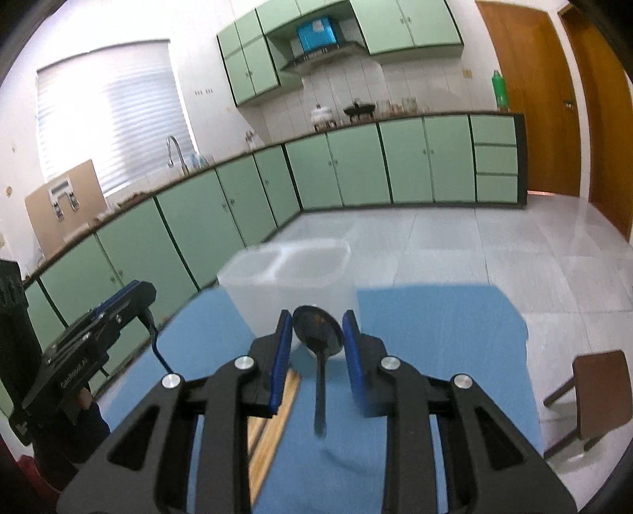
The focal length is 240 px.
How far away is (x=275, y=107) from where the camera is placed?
2440 mm

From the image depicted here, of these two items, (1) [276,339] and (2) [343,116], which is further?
(2) [343,116]

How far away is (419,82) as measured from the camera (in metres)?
1.64

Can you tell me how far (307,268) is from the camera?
0.897ft

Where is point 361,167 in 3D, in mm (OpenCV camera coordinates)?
(370, -764, 1916)

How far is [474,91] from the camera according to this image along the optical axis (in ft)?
4.68

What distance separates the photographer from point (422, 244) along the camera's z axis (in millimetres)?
1392

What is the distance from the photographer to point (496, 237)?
1.23 metres

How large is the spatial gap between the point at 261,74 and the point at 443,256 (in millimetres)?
2298

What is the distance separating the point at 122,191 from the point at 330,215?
72.16 inches

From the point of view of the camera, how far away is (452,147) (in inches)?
57.31

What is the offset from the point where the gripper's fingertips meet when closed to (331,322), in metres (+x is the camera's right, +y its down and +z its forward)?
(0.006, -0.003, -0.003)

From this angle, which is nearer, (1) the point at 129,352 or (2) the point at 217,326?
(2) the point at 217,326

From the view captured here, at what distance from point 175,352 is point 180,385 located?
1.215 ft

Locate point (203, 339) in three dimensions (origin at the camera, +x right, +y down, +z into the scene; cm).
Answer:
(-19.4, 13.8, 36.5)

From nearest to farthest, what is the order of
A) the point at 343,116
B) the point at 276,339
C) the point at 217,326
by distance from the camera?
the point at 276,339, the point at 217,326, the point at 343,116

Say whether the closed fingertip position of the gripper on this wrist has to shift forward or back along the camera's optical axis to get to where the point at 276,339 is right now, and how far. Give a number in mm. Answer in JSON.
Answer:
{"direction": "back", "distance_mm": 33}

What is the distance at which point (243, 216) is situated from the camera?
69.29 inches

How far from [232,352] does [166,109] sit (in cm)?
227.6

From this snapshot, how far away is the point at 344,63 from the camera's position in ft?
6.01

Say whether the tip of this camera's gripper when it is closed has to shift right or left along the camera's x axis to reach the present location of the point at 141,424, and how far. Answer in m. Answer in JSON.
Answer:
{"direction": "left", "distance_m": 0.054}

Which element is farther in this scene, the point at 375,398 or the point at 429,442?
the point at 375,398

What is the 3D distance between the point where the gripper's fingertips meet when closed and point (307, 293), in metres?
0.08

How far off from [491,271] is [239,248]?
1649 mm

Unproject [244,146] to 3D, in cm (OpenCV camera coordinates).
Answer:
(-79.8, -122.0, 236.1)

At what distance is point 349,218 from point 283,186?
68.7cm

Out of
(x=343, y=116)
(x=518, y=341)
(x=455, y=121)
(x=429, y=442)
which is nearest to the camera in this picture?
(x=429, y=442)
